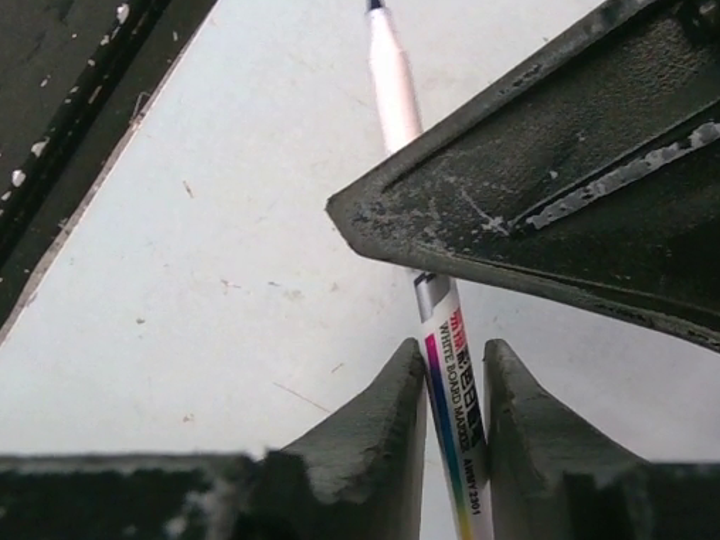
Q: Please compare point (661, 159) and point (40, 366) and say which is nearer to the camera.
A: Point (661, 159)
Q: Give the depth of point (479, 0) relative to the camera.
A: 24.7 cm
Q: Farther one, point (9, 88) or point (400, 321)?
A: Point (400, 321)
Q: Let me know the depth of point (94, 339).
A: 24.8 cm
Q: What's the distance to point (186, 91) from the camera position?
A: 23.5 cm
